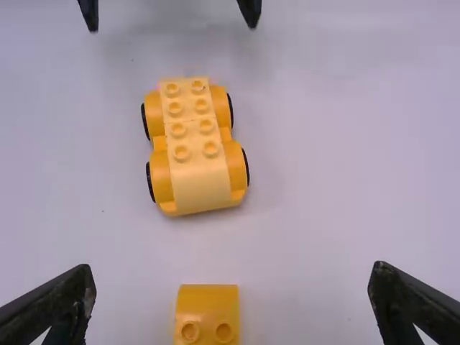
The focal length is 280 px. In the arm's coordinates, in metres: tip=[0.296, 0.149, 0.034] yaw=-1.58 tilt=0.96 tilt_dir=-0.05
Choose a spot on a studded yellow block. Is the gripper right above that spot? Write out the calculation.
Studded yellow block: pixel (206, 308)
Going straight down, the gripper lands at: (226, 297)
Gap right in the picture ≈ -0.010 m
Gap up in the picture ≈ -0.005 m
Picture right, in the arm's axes = (cos(yaw), sin(yaw)) = (cos(-1.58), sin(-1.58)) = (-0.009, -1.000)
Picture up, in the arm's axes = (-sin(yaw), cos(yaw)) = (1.000, -0.009)
Move = gap right × picture right + gap up × picture up = -0.010 × (-0.009, -1.000) + (-0.005) × (1.000, -0.009) = (-0.005, 0.010) m
Target = tip + move = (0.296, 0.149) + (-0.005, 0.010) = (0.291, 0.159) m
Distance to move = √((-0.005)² + 0.010²) = 0.011 m
Lined up (within 0.02 m)? 0.011 < 0.02, so yes
